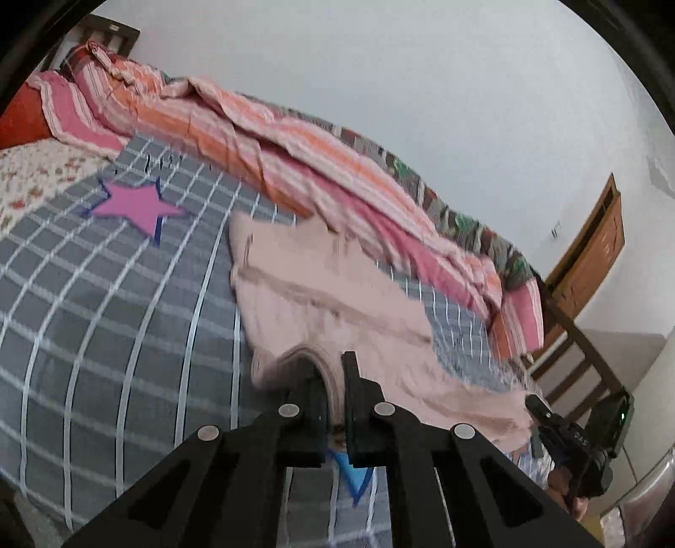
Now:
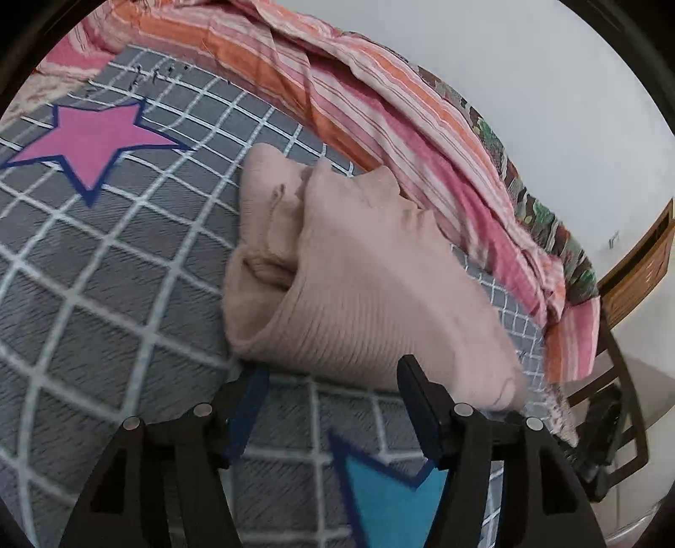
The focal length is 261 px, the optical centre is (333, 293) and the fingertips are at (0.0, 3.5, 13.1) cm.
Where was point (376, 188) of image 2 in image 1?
[312, 232]
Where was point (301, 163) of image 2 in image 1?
[262, 222]
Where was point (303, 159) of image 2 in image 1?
[263, 219]
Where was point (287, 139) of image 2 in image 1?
[251, 207]
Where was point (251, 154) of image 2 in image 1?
[234, 219]
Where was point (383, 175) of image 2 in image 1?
[316, 221]
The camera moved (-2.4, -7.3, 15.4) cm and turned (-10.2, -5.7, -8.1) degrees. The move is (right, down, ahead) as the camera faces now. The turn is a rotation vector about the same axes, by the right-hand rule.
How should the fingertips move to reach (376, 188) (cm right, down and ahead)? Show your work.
Match in image 1: (312, 232)
Lens distortion: too large to triangulate
Depth ≈ 29.7 cm
Right of the camera ≈ 5.3 cm
Down from the camera ≈ -12.9 cm
Offset = (right, down, depth) − fingertips = (5.3, -12.9, 29.7) − (0.0, 3.5, 13.1) = (5.3, -16.4, 16.6) cm
Is that point where the fingertips would close? no
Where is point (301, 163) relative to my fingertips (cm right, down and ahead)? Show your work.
Match in image 1: (262, 222)
Lens distortion: small
With the camera's turn undone = (262, 222) rotated by (10.2, 5.7, 8.1) degrees = (300, 163)
Disparity in x = 300 − 301 = -1 px, too small to triangulate
Depth ≈ 26.3 cm
Right of the camera ≈ -3.5 cm
Down from the camera ≈ -14.5 cm
Offset = (right, down, depth) − fingertips = (-3.5, -14.5, 26.3) − (0.0, 3.5, 13.1) = (-3.5, -18.0, 13.2) cm
Is that point where the fingertips would close? no
